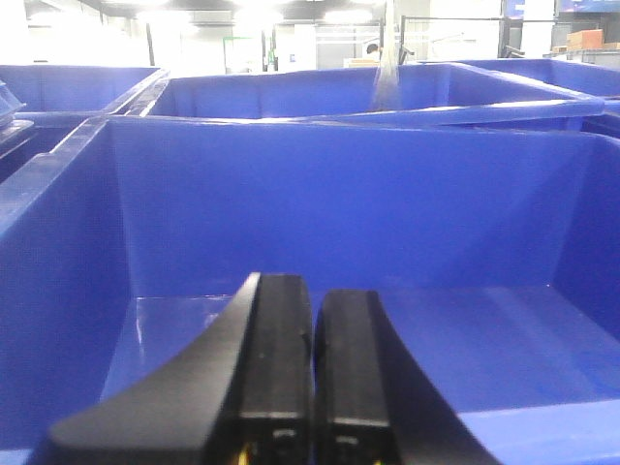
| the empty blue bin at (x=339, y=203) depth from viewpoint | 46 cm. |
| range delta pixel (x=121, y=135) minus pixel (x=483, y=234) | -9 cm. |
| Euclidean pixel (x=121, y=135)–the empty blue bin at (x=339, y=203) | 21 cm. |
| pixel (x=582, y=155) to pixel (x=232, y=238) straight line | 36 cm. |
